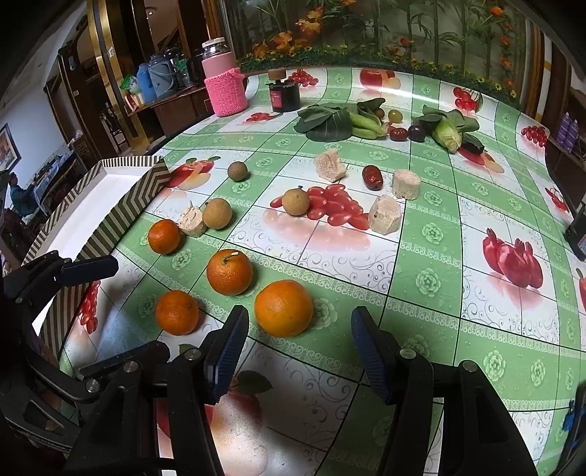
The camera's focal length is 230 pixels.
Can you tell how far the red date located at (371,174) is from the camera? 19.6 centimetres
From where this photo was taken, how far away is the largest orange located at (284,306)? 11.3 centimetres
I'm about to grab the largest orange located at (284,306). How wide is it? 3.2 centimetres
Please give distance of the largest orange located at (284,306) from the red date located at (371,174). 15.1 centimetres
